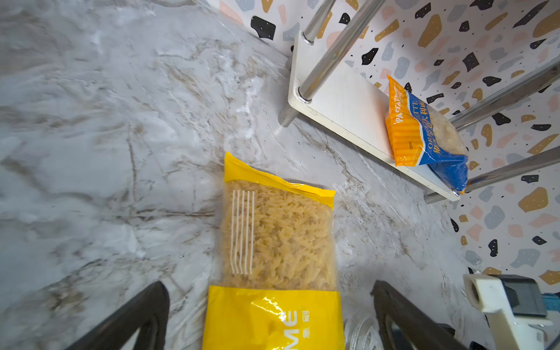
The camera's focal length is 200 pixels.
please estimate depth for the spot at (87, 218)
7.1 inches or so.
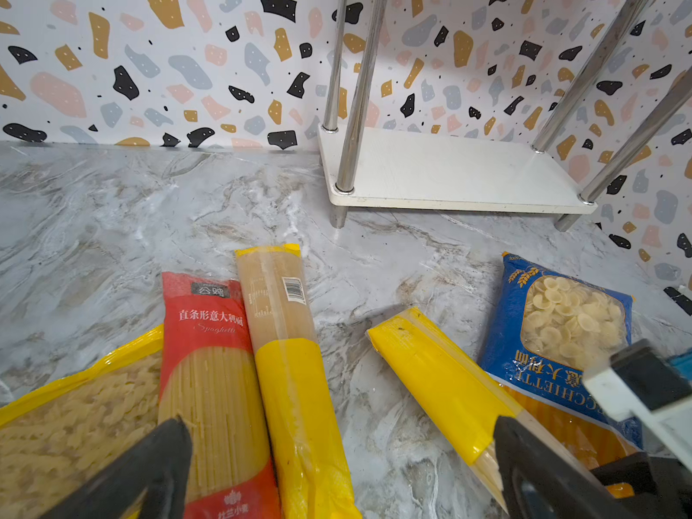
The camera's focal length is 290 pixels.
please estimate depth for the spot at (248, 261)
14.0 inches or so.
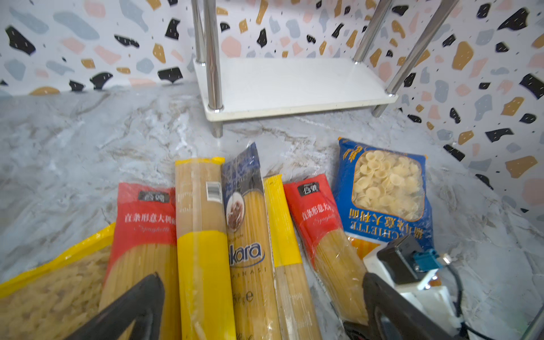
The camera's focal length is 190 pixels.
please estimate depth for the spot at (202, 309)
7.3 inches or so.
